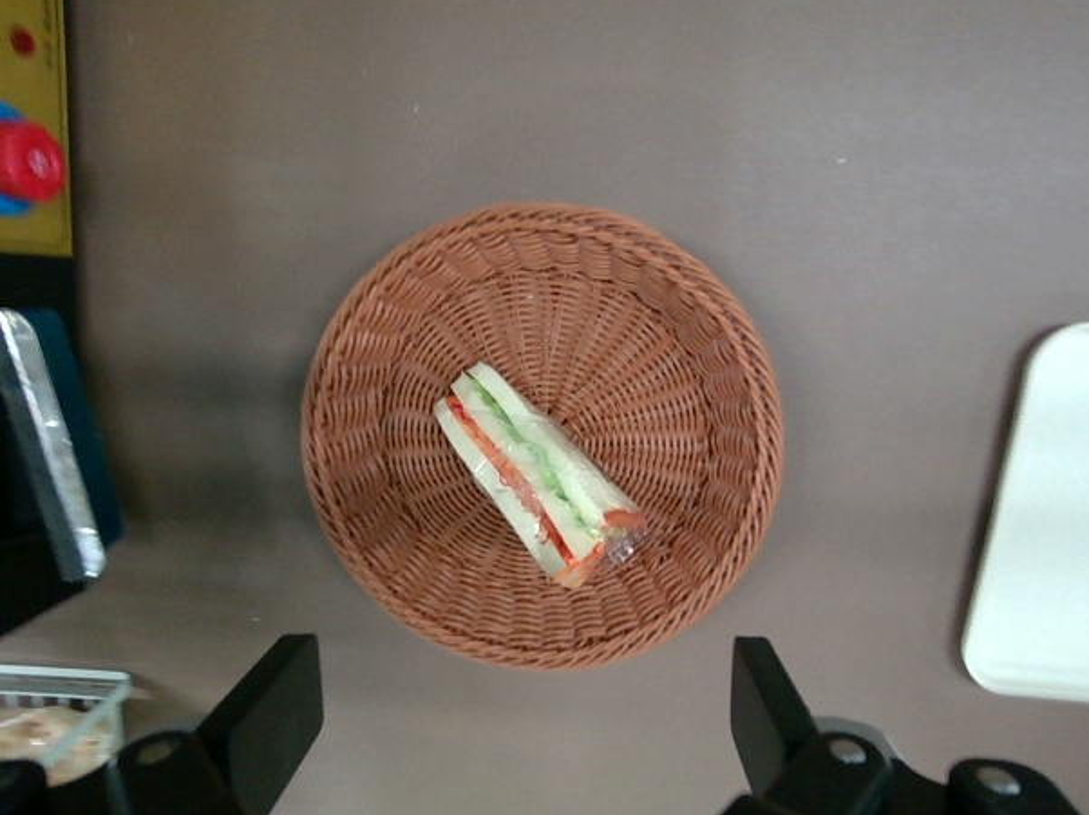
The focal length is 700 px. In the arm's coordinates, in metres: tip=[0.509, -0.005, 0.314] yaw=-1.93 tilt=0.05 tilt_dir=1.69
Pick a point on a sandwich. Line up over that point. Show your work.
Sandwich: pixel (572, 519)
Going straight down, the gripper lands at: (582, 415)
Offset right in the picture ≈ -0.001 m
Offset up in the picture ≈ -0.037 m
Picture right, in the arm's axes = (cos(yaw), sin(yaw)) = (cos(-1.93), sin(-1.93)) = (-0.352, -0.936)
Picture up, in the arm's axes = (-sin(yaw), cos(yaw)) = (0.936, -0.352)
Move = offset right · picture right + offset up · picture up = -0.001 · (-0.352, -0.936) + (-0.037) · (0.936, -0.352) = (-0.034, 0.014) m
New position = tip + move = (0.509, -0.005) + (-0.034, 0.014) = (0.475, 0.009) m
Distance to move = √((-0.034)² + 0.014²) = 0.037 m
Already lined up (within 0.02 m)? 0.037 ≥ 0.02, so no
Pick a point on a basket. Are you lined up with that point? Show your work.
Basket: pixel (597, 317)
Going straight down, the gripper lands at: (582, 415)
Offset right in the picture ≈ 0.010 m
Offset up in the picture ≈ 0.064 m
Picture right, in the arm's axes = (cos(yaw), sin(yaw)) = (cos(-1.93), sin(-1.93)) = (-0.352, -0.936)
Picture up, in the arm's axes = (-sin(yaw), cos(yaw)) = (0.936, -0.352)
Move = offset right · picture right + offset up · picture up = 0.010 · (-0.352, -0.936) + 0.064 · (0.936, -0.352) = (0.056, -0.032) m
New position = tip + move = (0.509, -0.005) + (0.056, -0.032) = (0.565, -0.037) m
Distance to move = √(0.056² + (-0.032)²) = 0.064 m
Lined up (within 0.02 m)? 0.064 ≥ 0.02, so no
